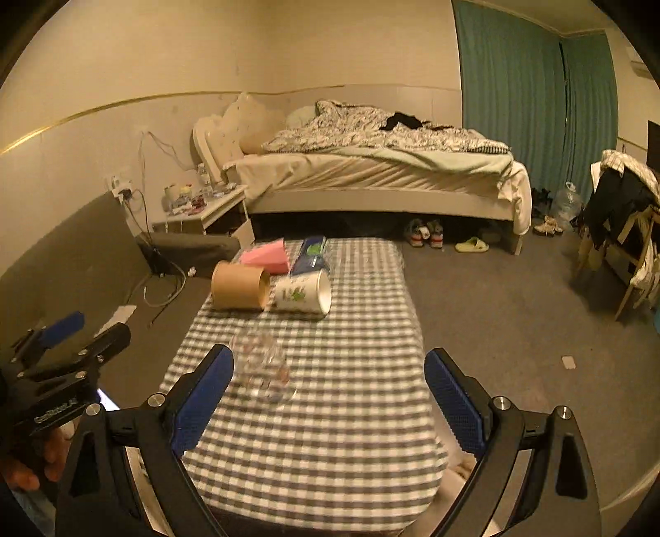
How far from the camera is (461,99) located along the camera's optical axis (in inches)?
80.04

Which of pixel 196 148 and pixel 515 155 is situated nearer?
pixel 196 148

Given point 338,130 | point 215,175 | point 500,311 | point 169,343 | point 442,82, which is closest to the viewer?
point 169,343

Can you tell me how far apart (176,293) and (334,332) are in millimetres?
746

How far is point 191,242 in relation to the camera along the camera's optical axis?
89.5cm

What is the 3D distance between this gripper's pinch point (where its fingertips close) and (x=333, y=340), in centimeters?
26.1

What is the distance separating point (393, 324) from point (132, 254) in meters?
1.11

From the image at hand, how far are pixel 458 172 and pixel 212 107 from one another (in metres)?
1.75

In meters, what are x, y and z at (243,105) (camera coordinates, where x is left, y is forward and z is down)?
(0.744, 1.726, -1.464)

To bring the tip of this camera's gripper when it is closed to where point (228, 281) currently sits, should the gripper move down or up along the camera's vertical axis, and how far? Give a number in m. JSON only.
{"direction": "up", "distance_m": 0.029}

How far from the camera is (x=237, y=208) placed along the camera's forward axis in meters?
1.47

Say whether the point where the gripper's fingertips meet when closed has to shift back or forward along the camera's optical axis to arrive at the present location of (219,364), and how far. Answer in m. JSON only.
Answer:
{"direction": "back", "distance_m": 0.029}

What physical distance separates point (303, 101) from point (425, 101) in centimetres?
136.6

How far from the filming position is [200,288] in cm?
87.0

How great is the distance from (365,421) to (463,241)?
1.60m

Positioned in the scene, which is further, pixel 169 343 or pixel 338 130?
pixel 338 130

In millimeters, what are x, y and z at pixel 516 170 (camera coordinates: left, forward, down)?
(-1097, 1108, -630)

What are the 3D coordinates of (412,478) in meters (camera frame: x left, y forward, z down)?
(-0.089, 0.204, 0.221)

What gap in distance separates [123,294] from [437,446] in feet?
3.86

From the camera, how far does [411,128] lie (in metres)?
1.65

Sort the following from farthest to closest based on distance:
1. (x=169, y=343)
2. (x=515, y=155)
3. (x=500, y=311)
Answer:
(x=515, y=155) > (x=500, y=311) > (x=169, y=343)

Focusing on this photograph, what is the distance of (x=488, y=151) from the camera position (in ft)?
3.71

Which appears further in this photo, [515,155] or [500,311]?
[515,155]

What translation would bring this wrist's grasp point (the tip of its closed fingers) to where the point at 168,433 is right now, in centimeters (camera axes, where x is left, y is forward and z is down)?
(5.2, -7.4, 1.2)

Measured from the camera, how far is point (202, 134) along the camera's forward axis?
1.30m

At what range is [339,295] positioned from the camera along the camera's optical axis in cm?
46.7

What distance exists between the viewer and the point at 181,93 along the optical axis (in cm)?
110.0
